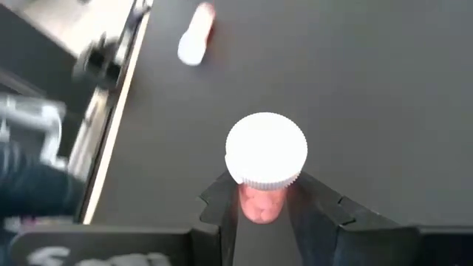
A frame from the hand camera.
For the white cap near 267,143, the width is 2.8 cm.
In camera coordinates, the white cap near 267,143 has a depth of 8.6 cm.
